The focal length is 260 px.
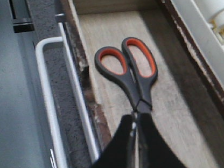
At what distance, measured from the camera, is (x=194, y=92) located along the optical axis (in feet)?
1.077

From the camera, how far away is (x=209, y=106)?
320mm

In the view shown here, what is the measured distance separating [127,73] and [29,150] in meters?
0.973

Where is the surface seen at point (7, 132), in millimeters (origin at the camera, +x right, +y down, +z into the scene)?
(-441, 202, 1204)

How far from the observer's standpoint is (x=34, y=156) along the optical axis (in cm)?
116.4

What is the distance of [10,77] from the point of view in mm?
1335

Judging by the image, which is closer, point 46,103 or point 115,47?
point 46,103

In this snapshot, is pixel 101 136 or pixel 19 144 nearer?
pixel 101 136

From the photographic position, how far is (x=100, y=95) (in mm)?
306

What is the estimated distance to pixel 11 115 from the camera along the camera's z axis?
1.243 metres

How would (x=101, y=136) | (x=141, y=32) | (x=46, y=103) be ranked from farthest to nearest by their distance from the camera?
(x=141, y=32) > (x=46, y=103) > (x=101, y=136)

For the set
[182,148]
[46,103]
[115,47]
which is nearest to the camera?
[46,103]

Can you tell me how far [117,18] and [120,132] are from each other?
29.7 centimetres

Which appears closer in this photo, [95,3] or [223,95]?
[223,95]

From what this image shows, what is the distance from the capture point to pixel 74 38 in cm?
25.9

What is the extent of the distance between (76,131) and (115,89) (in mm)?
133

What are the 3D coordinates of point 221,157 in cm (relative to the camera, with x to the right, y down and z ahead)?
(11.9, 8.0, 28.7)

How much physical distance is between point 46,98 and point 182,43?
0.480 ft

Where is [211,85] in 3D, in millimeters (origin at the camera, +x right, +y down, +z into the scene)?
(92, 1, 239)

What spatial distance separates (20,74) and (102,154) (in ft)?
4.407

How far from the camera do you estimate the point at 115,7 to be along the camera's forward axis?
0.369 meters

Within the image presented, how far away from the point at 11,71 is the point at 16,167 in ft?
1.516

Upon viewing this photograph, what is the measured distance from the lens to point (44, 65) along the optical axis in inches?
10.79
